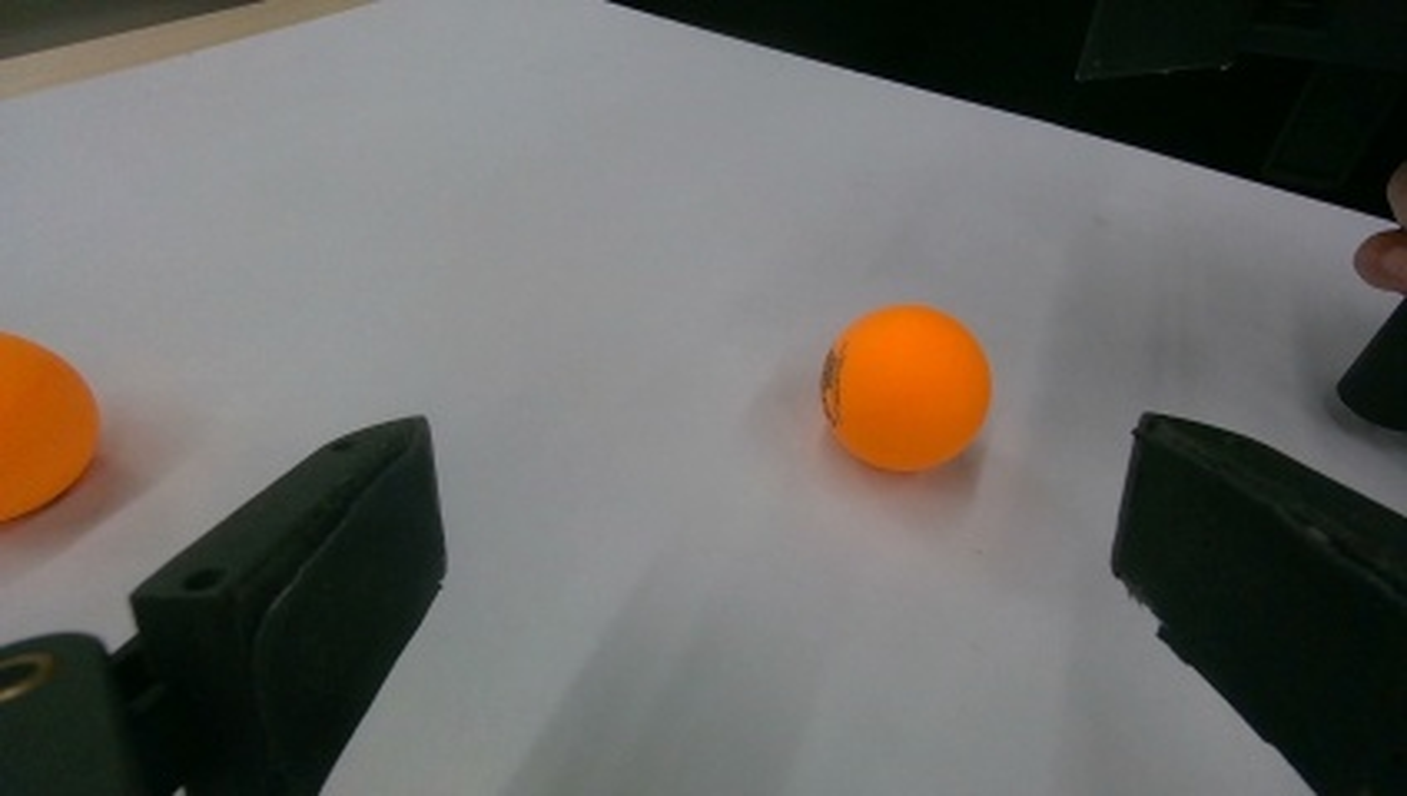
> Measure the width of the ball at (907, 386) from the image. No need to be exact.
roughly 4 cm
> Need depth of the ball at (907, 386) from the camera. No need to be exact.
roughly 16 cm
